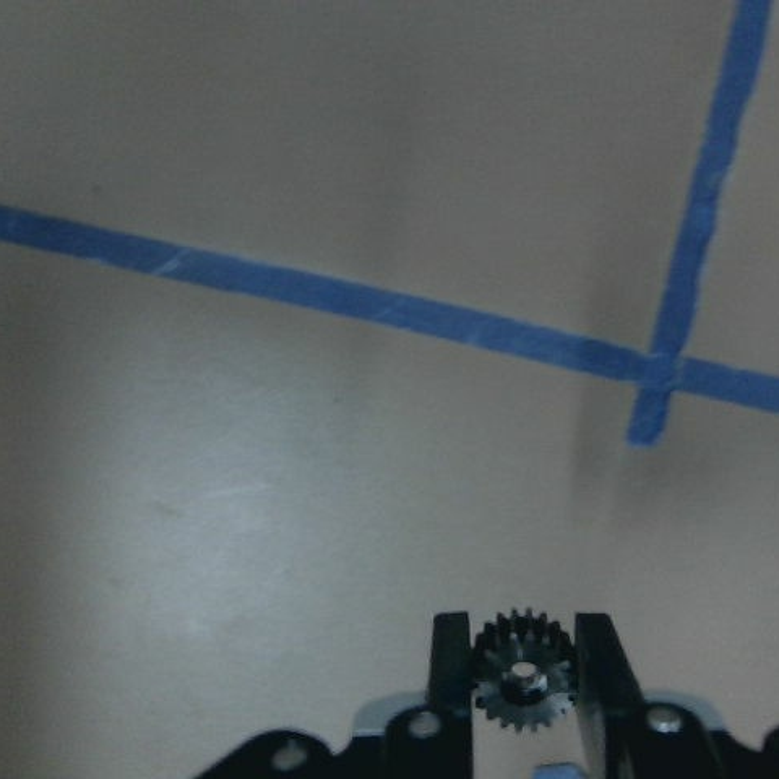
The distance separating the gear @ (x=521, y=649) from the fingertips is 1.2 cm.
